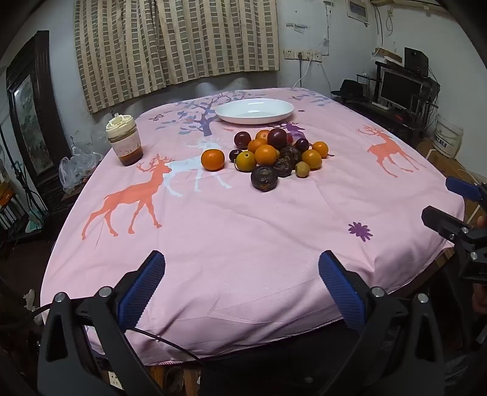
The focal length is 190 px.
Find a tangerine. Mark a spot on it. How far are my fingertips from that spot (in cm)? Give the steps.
Where the fingertips would meet: pixel (240, 249), depth ≈ 13.1 cm
Tangerine: pixel (266, 154), depth ≈ 30.3 cm
Forward = object depth − fingertip depth = 30.3 − 13.1 = 17.2 cm
Right of the fingertips ≈ 4.2 cm
Down from the fingertips ≈ -11.1 cm
Distance = √(forward² + right² + down²) = √(17.2² + 4.2² + (-11.1)²) = 20.9 cm
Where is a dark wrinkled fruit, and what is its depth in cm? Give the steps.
Pixel: (264, 176)
Edge pixels: (250, 178), (277, 178)
Size in pixels = 277 − 250 = 27 px
Physical size ≈ 4.2 cm
Distance = focal length × physical size ÷ size in pixels = 190 × 4.2 ÷ 27 = 29.6 cm
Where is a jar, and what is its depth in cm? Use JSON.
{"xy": [122, 134], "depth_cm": 36.2}
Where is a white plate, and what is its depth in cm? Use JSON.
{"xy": [247, 111], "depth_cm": 60.7}
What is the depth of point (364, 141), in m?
0.400
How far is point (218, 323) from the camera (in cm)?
15.2
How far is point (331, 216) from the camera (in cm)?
23.5
